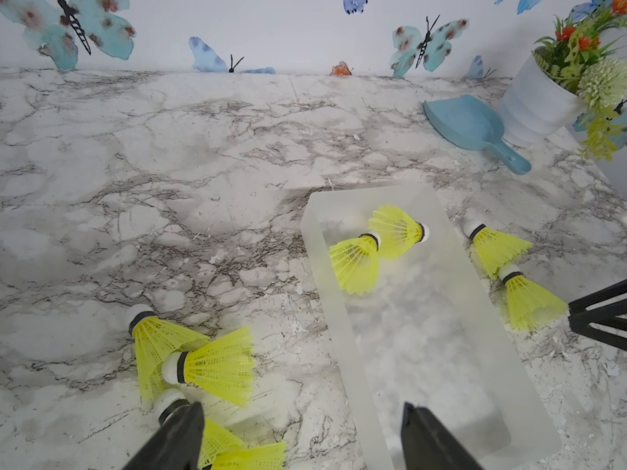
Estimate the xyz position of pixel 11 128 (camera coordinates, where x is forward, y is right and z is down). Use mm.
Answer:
(344, -353, -116)

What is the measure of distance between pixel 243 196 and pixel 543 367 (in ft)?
1.385

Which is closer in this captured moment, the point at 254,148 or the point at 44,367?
the point at 44,367

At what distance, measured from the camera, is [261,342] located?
30.8 centimetres

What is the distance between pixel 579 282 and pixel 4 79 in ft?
2.714

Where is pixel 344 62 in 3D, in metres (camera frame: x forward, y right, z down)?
(0.550, 0.054, -0.284)

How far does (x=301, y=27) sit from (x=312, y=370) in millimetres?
460

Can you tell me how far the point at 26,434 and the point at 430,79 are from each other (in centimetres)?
75.7

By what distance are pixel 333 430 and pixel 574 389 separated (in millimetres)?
312

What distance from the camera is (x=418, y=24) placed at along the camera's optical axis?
541 mm

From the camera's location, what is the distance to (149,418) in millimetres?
253

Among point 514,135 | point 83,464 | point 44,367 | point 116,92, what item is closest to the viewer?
point 83,464

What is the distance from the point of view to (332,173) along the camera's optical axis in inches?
17.44

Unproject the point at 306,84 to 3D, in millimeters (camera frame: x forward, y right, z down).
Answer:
(524, -14, -237)

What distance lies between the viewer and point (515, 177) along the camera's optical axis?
1.795 feet

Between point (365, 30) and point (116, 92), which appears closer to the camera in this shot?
point (116, 92)

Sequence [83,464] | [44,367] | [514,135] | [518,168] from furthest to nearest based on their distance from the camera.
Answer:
1. [514,135]
2. [518,168]
3. [44,367]
4. [83,464]

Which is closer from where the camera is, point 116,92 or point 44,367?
point 44,367

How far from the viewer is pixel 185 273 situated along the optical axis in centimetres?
31.9

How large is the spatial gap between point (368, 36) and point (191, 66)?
0.967 feet

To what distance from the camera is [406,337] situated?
354 mm

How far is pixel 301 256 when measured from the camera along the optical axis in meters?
0.367

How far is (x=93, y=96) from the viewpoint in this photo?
0.397m
